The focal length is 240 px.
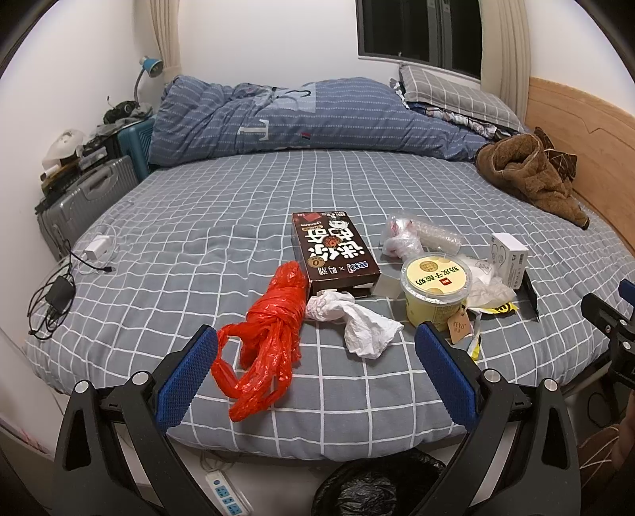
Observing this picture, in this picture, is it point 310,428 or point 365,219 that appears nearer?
point 310,428

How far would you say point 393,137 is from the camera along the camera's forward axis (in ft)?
2.719

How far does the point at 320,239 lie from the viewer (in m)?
0.336

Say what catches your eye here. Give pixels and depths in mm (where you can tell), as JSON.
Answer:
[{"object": "yellow lidded cup", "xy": [434, 290], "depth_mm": 237}, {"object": "power strip", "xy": [226, 491]}, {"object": "brown snack box", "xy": [333, 250], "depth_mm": 320}, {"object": "red plastic bag", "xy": [270, 337], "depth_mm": 205}, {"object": "folded blue duvet", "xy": [309, 115], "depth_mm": 796}, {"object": "crumpled white tissue", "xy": [357, 321], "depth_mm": 239}]

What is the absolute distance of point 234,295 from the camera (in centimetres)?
31.5

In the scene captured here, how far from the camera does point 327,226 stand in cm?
36.2

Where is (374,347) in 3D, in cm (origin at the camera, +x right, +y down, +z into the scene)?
(6.0, 8.8, 23.1)

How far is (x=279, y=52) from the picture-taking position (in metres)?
0.866

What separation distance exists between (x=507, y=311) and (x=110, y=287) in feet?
2.074

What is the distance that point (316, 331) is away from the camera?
10.74 inches

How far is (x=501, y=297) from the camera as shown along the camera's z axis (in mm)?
259

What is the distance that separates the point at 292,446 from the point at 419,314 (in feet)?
0.658

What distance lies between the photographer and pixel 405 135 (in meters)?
0.818

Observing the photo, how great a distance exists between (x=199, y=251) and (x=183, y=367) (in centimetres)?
36.0

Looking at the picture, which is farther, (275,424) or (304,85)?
(304,85)

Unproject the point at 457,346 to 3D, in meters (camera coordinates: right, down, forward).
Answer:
(0.167, 0.101, 0.238)

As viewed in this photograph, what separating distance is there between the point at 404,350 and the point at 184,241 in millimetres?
416

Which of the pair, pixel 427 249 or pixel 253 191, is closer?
pixel 427 249
